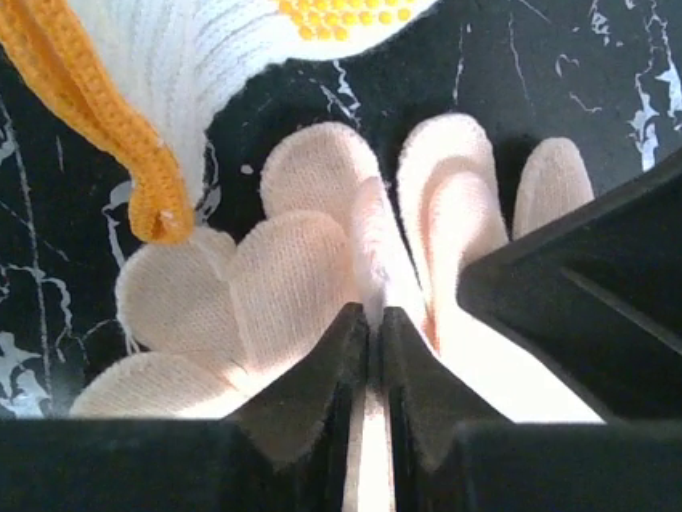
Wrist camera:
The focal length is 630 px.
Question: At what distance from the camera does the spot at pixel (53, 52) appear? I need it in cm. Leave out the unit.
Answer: 9.1

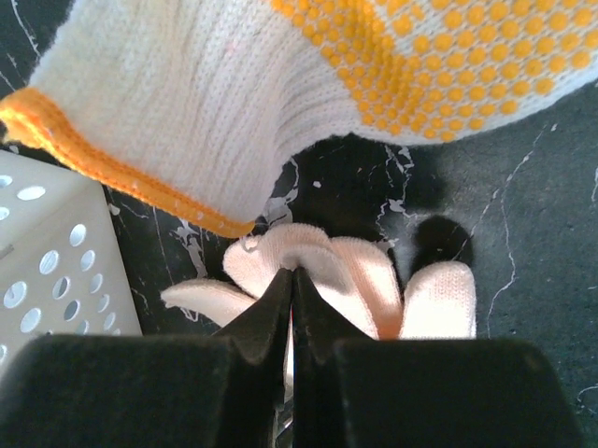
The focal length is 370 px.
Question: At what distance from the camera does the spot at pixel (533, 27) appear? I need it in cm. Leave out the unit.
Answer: 6.9

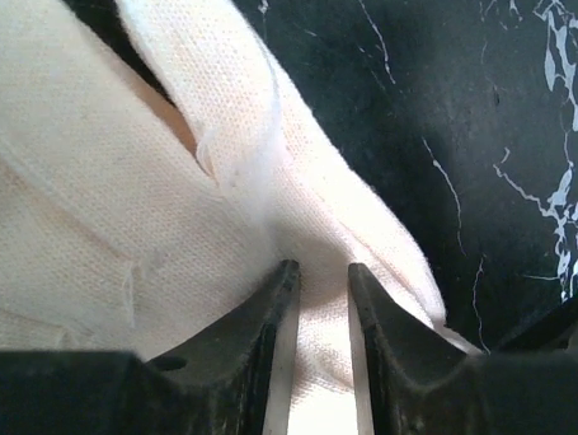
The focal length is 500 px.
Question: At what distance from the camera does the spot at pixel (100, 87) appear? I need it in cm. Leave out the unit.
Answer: 11.7

